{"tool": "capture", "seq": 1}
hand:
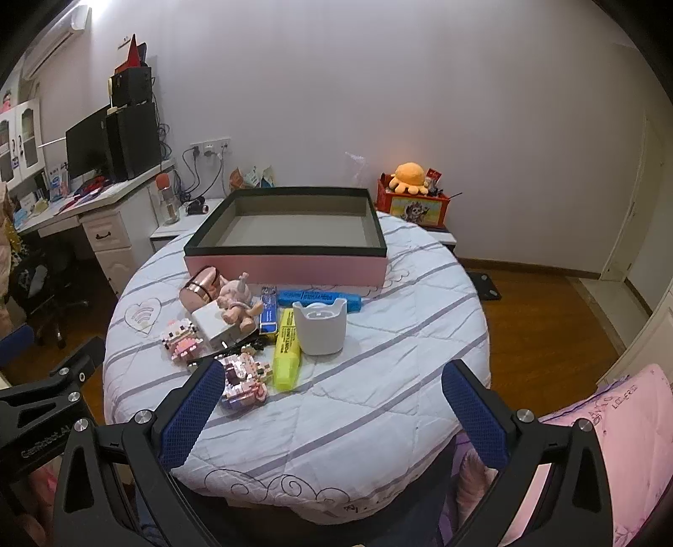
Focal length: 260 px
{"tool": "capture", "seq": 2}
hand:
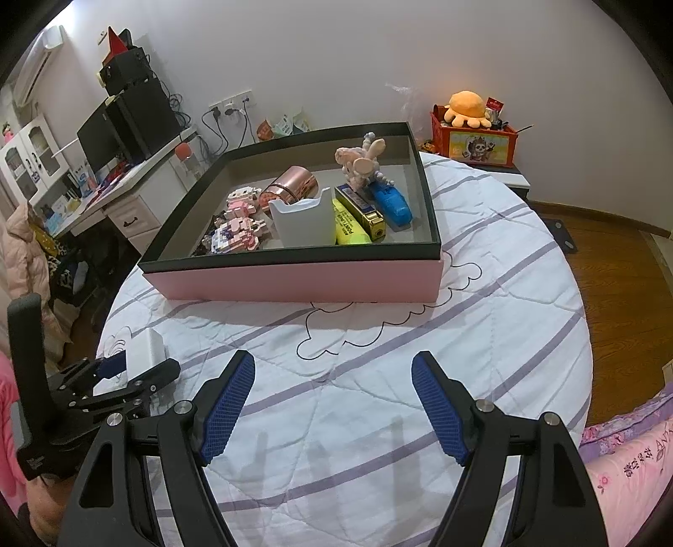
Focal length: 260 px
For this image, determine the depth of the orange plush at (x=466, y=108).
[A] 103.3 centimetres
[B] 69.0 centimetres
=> B
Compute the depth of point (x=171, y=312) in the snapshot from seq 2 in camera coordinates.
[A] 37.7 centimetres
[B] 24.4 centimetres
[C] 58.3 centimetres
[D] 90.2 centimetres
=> B
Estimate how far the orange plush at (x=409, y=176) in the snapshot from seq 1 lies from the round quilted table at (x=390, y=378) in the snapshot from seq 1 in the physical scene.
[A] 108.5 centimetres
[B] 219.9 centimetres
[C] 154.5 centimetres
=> A
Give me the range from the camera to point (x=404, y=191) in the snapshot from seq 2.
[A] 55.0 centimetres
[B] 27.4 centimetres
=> B
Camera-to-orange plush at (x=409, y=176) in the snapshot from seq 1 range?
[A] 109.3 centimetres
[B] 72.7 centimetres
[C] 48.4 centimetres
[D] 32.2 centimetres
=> A
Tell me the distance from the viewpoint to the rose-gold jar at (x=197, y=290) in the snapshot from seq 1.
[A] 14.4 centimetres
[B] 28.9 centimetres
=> B
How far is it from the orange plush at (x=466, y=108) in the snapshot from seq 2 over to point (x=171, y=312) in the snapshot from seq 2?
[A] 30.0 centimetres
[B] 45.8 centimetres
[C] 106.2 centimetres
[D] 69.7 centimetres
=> C
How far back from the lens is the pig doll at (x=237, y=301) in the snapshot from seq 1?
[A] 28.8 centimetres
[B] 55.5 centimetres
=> A
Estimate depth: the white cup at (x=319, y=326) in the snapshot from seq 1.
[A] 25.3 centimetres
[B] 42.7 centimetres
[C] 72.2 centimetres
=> A
